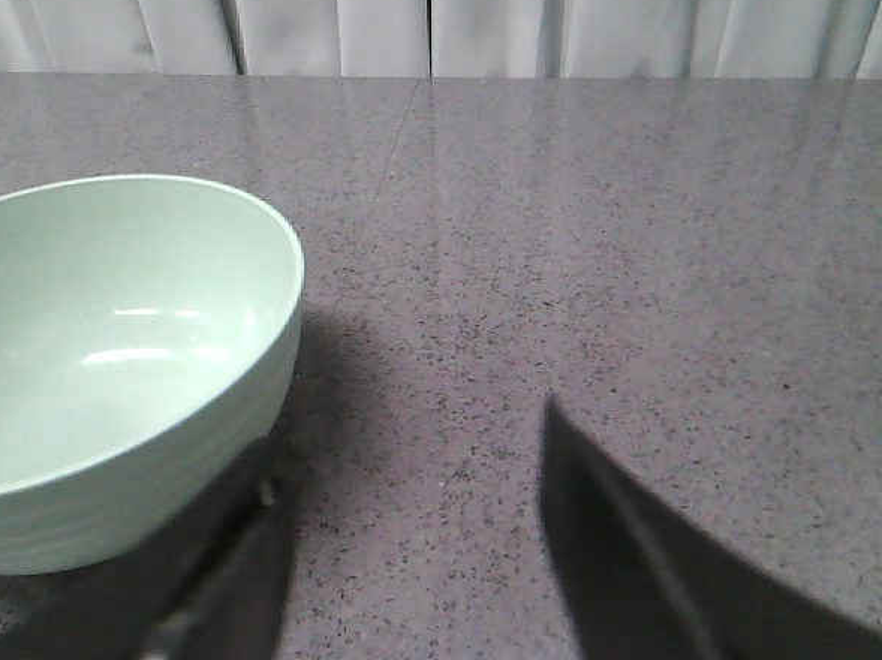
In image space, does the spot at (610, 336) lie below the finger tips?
no
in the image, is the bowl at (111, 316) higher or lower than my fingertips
higher
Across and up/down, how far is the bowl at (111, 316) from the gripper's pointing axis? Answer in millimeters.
left by 152, down by 79
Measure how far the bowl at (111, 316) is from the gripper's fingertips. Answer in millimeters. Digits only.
305
